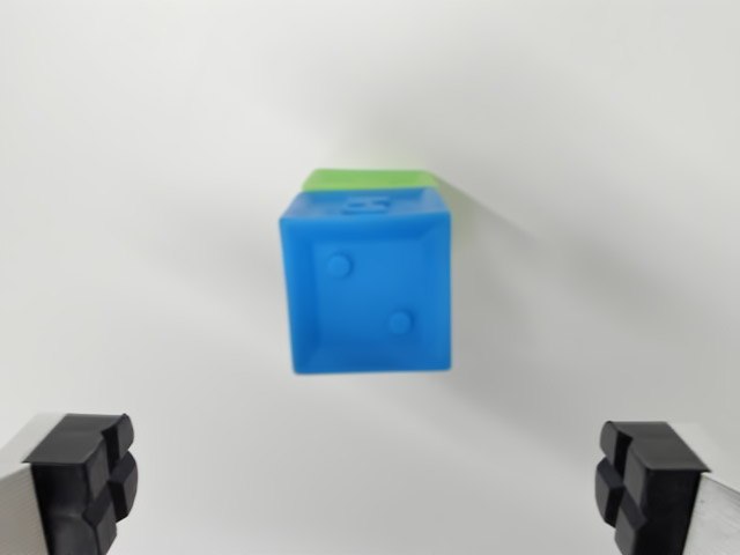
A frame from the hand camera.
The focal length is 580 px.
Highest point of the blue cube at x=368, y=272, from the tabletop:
121 mm
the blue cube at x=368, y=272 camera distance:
187 mm
